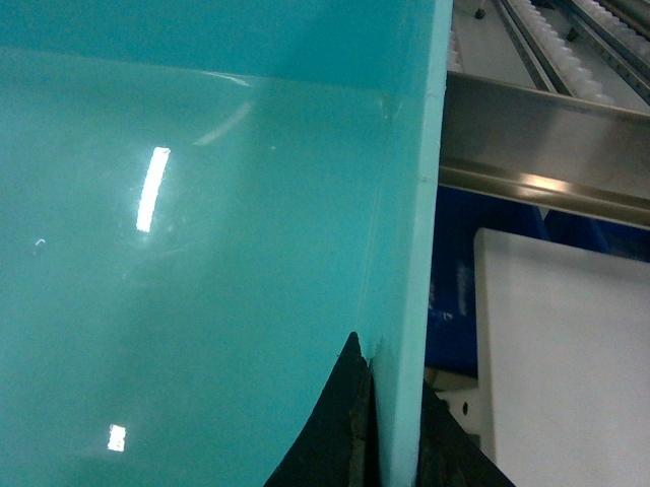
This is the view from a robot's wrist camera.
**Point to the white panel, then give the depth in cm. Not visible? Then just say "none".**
(563, 355), 36.4 centimetres

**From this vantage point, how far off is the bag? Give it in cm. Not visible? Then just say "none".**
none

